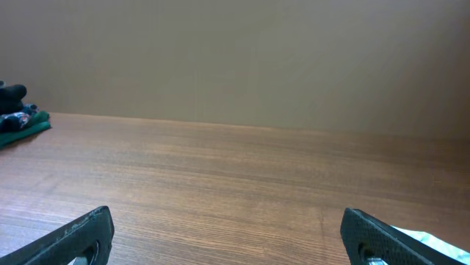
| lateral correction for the pale blue garment seen at 452,251 | right |
| gripper advance to level with the pale blue garment seen at 452,251 | 0.126 m |
| the pale blue garment seen at 452,251 up/down offset (gripper frame) | 0.173 m down |
